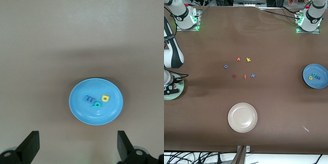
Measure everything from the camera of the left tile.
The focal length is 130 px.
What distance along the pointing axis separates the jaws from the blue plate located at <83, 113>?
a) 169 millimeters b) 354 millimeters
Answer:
b
